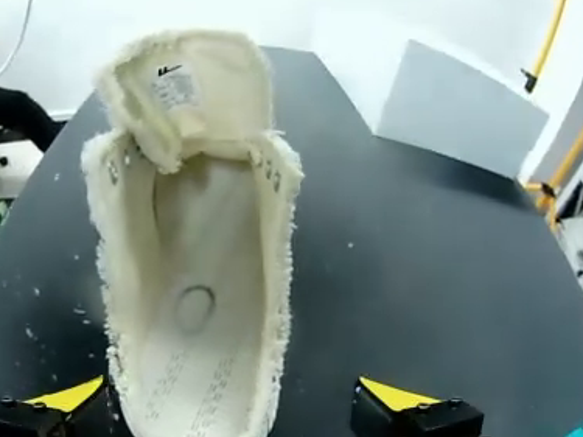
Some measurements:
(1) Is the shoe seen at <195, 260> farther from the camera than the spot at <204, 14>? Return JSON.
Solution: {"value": false}
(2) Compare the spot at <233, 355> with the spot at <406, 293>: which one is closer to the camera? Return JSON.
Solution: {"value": "spot at <233, 355>"}
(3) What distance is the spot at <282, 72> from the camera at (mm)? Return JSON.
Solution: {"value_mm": 523}
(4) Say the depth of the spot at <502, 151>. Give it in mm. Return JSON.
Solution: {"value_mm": 437}
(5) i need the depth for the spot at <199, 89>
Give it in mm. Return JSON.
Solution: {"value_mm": 168}
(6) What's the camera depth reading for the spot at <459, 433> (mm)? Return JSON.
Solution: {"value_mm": 64}
